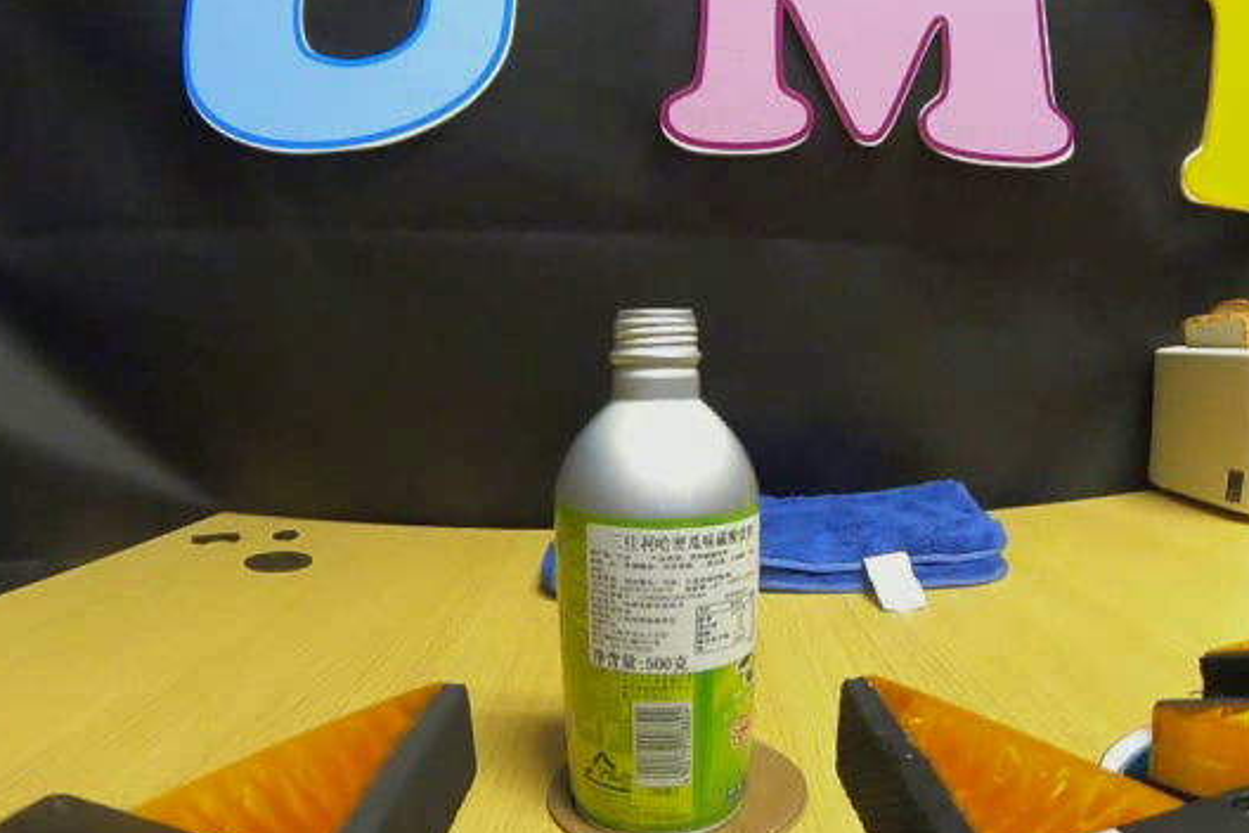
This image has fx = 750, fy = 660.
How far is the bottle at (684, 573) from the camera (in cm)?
23.1
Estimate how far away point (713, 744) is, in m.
0.219
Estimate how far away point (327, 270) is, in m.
0.534
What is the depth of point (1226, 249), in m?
0.614
